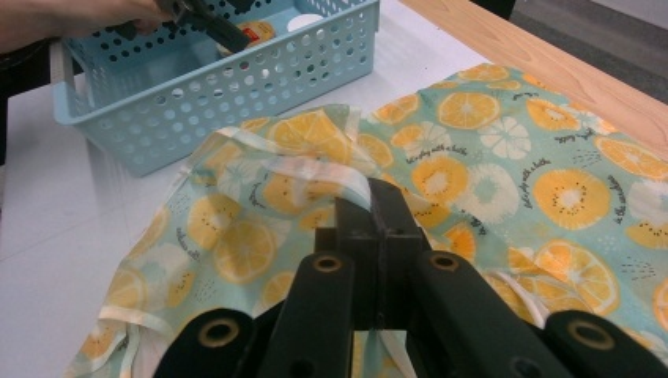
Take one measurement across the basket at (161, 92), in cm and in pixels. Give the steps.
Physical span ≈ 27.8 cm
Edge pixels: (57, 119), (374, 36)
Span in the image = sqrt((374 - 57)^2 + (119 - 36)^2) = 328 px
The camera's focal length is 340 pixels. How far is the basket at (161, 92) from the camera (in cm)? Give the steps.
Depth = focal length * physical span / span in the image = 340 * 27.8 / 328 = 28.8 cm
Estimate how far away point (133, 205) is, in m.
0.305
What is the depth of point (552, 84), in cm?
35.7
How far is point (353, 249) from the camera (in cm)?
8.3
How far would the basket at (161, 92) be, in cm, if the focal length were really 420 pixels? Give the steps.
Depth = focal length * physical span / span in the image = 420 * 27.8 / 328 = 35.6 cm
